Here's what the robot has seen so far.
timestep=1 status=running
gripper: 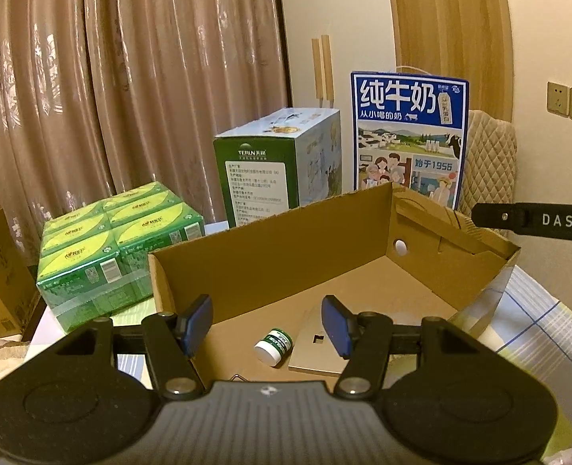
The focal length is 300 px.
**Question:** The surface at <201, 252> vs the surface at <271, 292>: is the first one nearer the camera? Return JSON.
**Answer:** {"answer": true}

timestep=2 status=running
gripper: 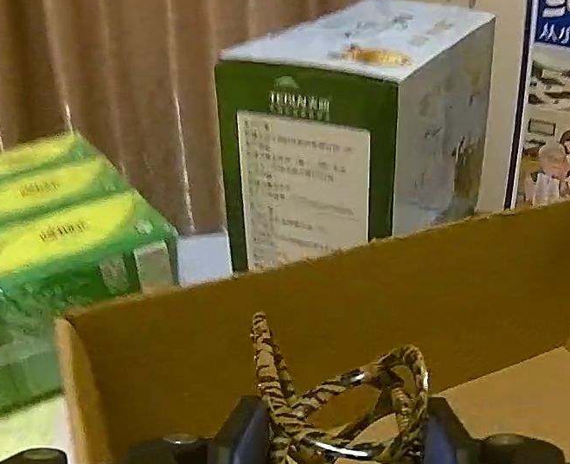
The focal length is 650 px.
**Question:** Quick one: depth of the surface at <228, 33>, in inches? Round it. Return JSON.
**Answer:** {"answer_in": 52}

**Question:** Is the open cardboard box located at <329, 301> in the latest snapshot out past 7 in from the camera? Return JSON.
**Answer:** {"answer": true}

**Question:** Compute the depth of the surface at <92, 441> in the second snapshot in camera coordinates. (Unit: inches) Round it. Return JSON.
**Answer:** {"answer_in": 9}

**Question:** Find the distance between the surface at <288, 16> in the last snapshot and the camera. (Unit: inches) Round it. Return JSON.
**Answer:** {"answer_in": 52}

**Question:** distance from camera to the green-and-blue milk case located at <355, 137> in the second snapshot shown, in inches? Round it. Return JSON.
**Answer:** {"answer_in": 15}

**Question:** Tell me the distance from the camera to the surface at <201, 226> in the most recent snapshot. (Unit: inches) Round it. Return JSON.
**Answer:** {"answer_in": 59}

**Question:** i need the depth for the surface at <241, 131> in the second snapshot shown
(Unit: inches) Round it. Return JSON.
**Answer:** {"answer_in": 17}

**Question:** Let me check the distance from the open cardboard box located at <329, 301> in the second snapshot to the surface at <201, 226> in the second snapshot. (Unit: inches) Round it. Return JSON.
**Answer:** {"answer_in": 46}

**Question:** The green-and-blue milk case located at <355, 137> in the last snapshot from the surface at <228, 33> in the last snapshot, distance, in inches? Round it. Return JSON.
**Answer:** {"answer_in": 40}

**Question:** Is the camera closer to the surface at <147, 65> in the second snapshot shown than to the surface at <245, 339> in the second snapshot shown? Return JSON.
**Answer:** {"answer": false}

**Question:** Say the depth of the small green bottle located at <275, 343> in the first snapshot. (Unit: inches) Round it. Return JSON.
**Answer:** {"answer_in": 12}

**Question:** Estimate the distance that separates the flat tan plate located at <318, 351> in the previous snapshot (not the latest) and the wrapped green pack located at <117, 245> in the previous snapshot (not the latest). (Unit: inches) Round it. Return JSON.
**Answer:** {"answer_in": 12}

